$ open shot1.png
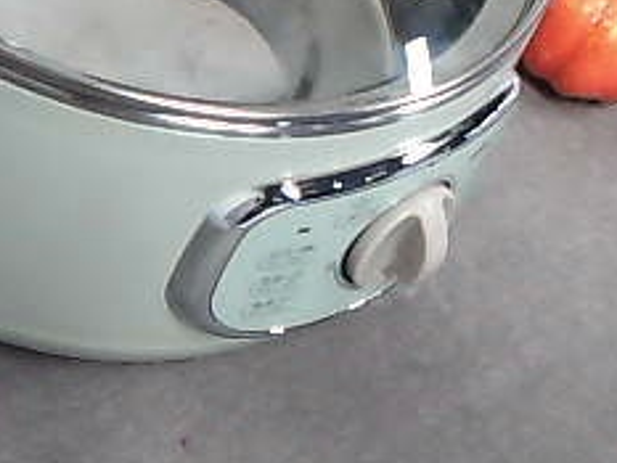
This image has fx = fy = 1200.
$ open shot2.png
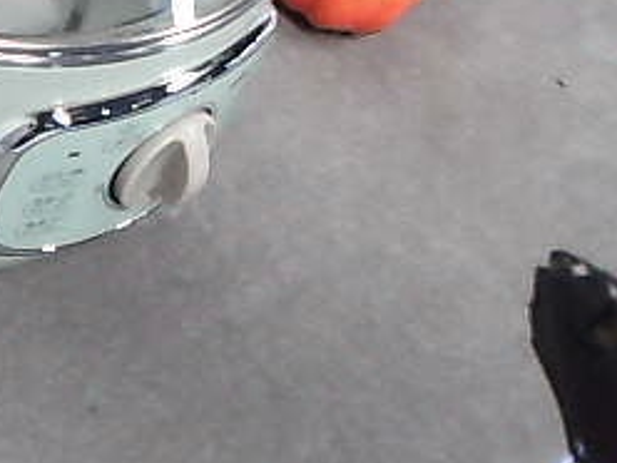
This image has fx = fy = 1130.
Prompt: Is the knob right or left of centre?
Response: Left.

